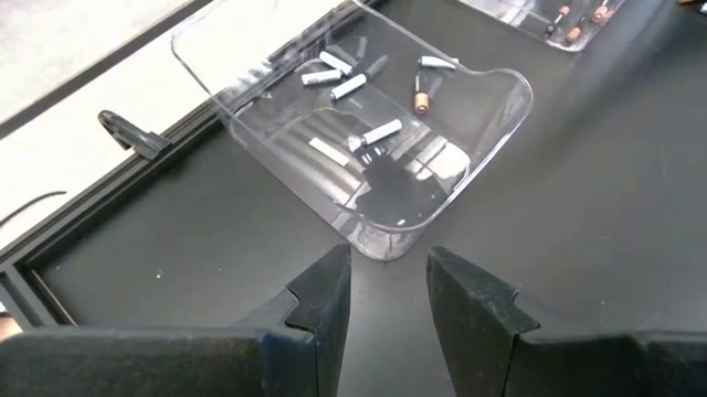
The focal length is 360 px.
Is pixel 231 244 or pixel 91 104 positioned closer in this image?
pixel 231 244

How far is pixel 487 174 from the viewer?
35.3cm

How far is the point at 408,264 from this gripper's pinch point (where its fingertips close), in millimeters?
212

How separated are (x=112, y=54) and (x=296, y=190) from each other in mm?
1788

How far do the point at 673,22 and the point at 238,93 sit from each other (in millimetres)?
546

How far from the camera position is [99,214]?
32.7 centimetres

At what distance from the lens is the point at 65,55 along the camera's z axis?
1625mm

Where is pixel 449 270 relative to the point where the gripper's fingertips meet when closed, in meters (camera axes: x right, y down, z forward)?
(0.012, -0.003, -0.024)

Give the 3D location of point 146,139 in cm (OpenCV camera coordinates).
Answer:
(-19.6, -5.8, 33.1)

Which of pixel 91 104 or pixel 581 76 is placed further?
pixel 91 104

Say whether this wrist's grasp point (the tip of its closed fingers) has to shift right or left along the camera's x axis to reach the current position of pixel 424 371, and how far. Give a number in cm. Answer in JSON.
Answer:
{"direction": "right", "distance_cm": 4.3}

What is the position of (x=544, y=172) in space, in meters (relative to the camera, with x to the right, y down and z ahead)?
(0.187, -0.029, 0.355)

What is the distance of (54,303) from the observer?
29.4 cm

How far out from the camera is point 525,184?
349 mm

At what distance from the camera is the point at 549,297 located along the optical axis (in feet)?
0.989

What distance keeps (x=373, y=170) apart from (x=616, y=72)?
12.55 inches

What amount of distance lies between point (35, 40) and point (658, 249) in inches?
93.55

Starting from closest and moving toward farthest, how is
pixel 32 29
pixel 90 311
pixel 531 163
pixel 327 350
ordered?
pixel 327 350
pixel 90 311
pixel 531 163
pixel 32 29

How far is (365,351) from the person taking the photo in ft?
0.931

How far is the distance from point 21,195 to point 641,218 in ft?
5.861

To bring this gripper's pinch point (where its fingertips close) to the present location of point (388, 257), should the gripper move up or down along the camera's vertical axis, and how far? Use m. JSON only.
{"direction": "down", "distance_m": 0.031}

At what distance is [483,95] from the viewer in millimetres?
330

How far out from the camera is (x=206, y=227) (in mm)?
330

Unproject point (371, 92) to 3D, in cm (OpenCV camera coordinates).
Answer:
(1.7, -12.2, 39.8)

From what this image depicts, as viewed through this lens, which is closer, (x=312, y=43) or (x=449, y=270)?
(x=449, y=270)

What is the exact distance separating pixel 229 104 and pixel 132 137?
0.319ft

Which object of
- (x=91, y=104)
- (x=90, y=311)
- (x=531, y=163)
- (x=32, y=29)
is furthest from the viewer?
(x=32, y=29)
